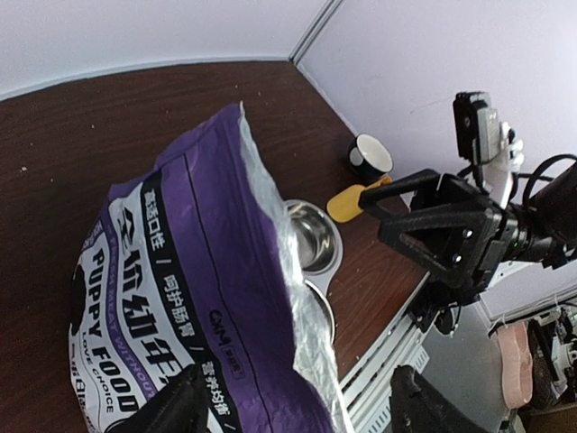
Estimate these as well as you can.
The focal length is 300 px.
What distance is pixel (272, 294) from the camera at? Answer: 142mm from the camera.
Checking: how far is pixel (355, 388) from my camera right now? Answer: Roughly 441mm from the viewpoint.
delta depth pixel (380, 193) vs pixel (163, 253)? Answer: Depth difference is 80mm.
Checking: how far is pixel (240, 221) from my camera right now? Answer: About 154mm from the camera.
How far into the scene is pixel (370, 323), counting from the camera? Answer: 521mm, roughly.
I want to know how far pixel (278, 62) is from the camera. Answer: About 787mm.
